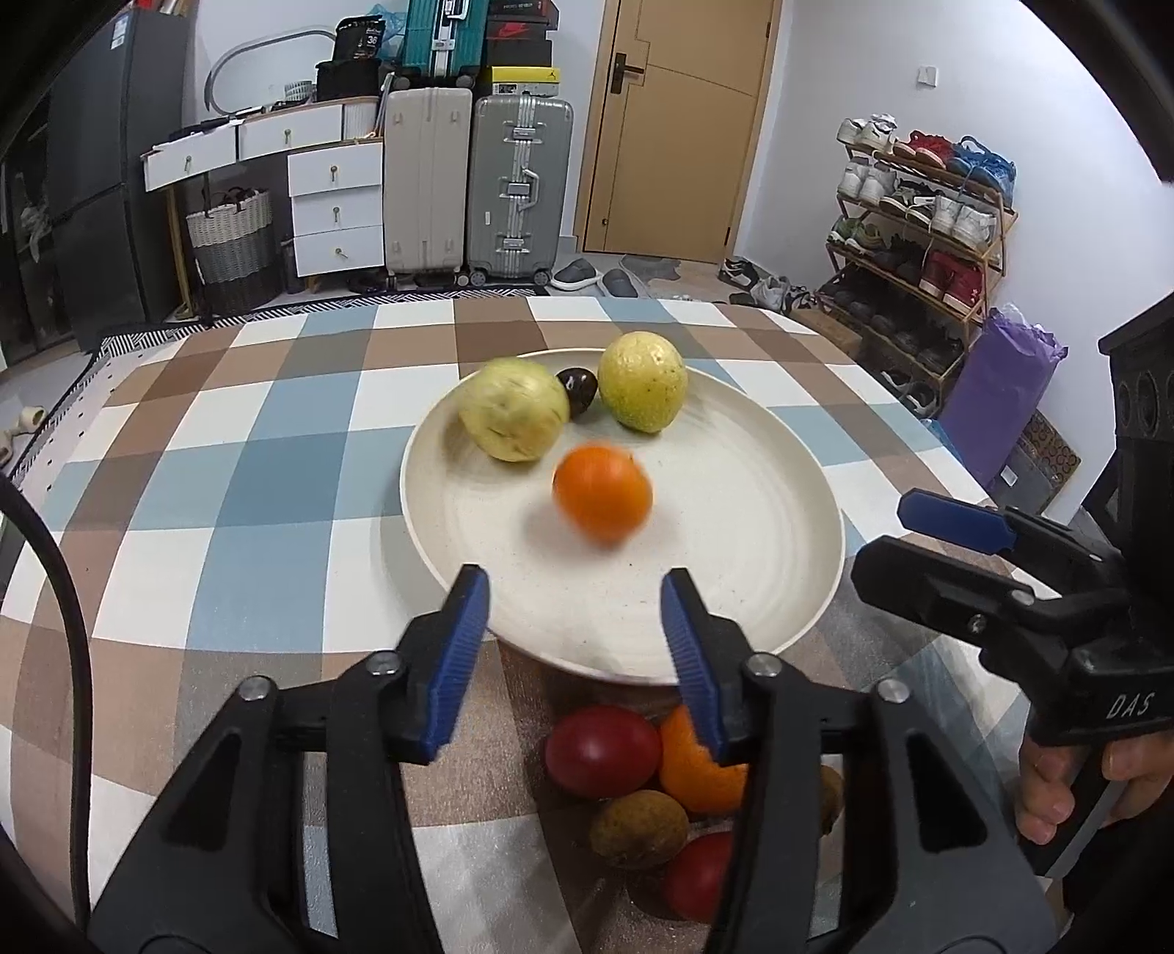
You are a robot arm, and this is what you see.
(1) Quick one: in the image, is the green-yellow fruit near (514, 409) right of the cream plate near (734, 588) or left of it?
[1] left
[2] right
Solution: 1
(2) Determine if the cream plate near (734, 588) sits right or left of the shoe rack near (918, 243) in the picture.
[1] left
[2] right
Solution: 1
(3) Is the green-yellow fruit near (514, 409) a place that the shoe rack near (918, 243) reaches by moving closer to the camera or farther from the camera?
[1] farther
[2] closer
Solution: 2
(4) Does the shoe rack near (918, 243) have to move farther from or closer to the camera to get to the yellow fruit near (644, 380)?
[1] farther
[2] closer
Solution: 2
(5) To get the shoe rack near (918, 243) over to the cream plate near (734, 588), would it have to move closer to the camera or farther from the camera?
[1] closer
[2] farther
Solution: 1
